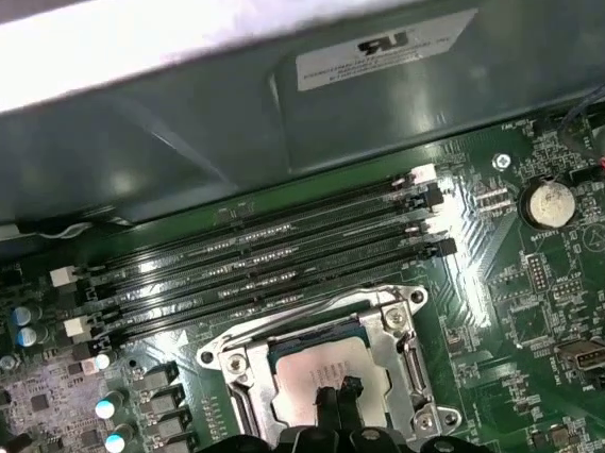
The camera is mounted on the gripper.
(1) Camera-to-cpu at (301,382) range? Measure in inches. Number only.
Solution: 6.9
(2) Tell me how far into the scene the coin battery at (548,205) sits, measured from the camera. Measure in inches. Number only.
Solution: 7.1
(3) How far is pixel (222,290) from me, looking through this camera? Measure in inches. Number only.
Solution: 7.2
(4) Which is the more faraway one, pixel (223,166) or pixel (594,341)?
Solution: pixel (594,341)
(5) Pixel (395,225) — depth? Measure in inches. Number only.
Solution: 7.1
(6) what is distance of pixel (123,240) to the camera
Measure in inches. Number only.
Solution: 7.2
